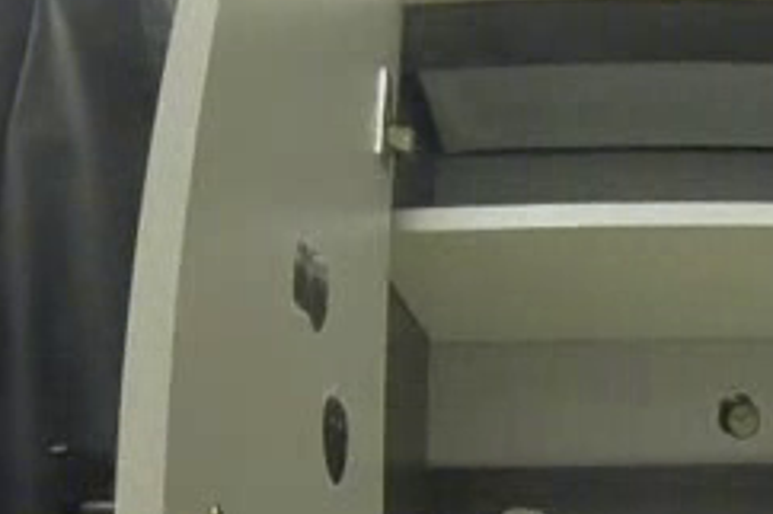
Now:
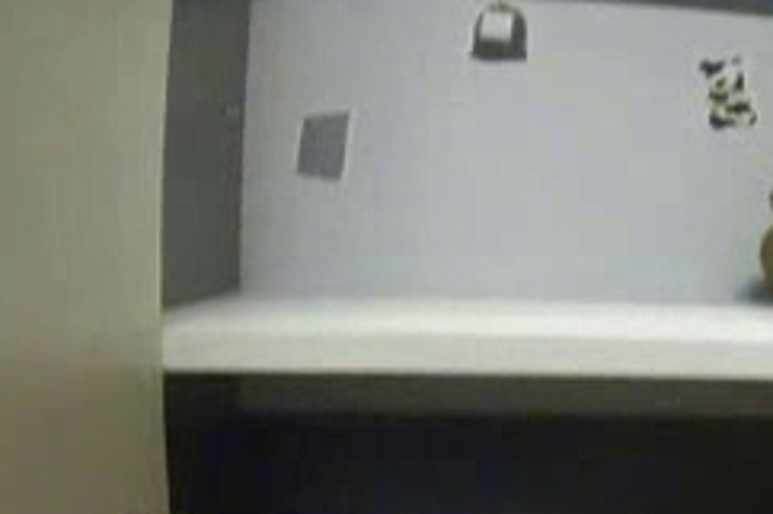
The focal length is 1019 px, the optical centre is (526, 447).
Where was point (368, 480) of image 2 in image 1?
out of view
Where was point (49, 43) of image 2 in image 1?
out of view
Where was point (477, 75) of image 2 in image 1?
out of view
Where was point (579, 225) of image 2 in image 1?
out of view
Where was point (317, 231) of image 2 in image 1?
out of view
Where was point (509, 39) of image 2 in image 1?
out of view
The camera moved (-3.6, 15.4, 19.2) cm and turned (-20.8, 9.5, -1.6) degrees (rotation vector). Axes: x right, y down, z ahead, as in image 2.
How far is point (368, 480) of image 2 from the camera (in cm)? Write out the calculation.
Same point in image 1: out of view, so can't triangulate
Depth by eye ≈ 58.5 cm
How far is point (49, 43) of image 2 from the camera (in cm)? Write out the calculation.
Same point in image 1: out of view, so can't triangulate
Depth by eye ≈ 20.1 cm
